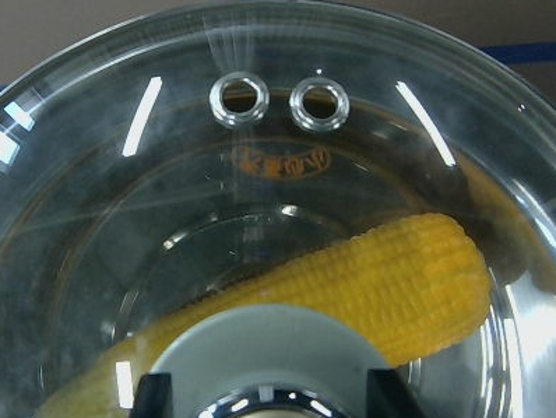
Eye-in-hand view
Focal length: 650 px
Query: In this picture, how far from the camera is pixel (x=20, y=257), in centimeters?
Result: 23.8 centimeters
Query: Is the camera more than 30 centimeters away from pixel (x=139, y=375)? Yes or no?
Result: No
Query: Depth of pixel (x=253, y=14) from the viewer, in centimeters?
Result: 21.7 centimeters
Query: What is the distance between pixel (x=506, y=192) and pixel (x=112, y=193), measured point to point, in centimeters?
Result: 14.8 centimeters
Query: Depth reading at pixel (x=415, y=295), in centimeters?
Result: 23.5 centimeters
